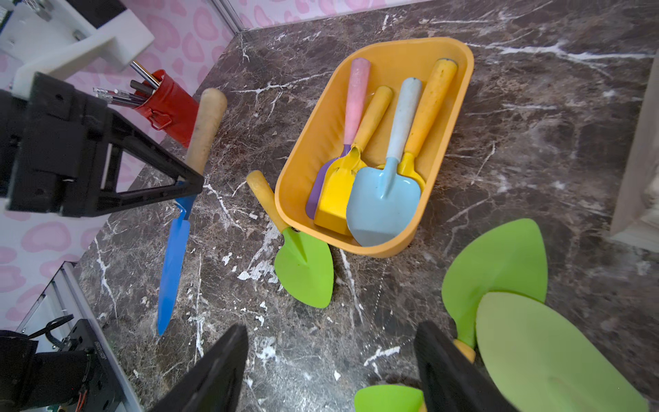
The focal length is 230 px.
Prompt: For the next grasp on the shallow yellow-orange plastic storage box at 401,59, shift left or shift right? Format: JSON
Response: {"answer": "right"}

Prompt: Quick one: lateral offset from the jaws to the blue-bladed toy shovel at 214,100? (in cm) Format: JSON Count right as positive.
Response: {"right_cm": -9.9}

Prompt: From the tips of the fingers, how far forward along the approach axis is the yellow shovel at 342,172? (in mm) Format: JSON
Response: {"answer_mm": 207}

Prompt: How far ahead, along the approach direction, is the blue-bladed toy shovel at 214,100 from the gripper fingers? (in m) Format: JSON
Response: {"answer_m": 0.153}

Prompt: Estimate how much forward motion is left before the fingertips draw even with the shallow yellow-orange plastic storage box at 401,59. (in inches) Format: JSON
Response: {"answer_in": 10.9}

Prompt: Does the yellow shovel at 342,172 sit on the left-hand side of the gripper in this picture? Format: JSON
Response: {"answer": false}

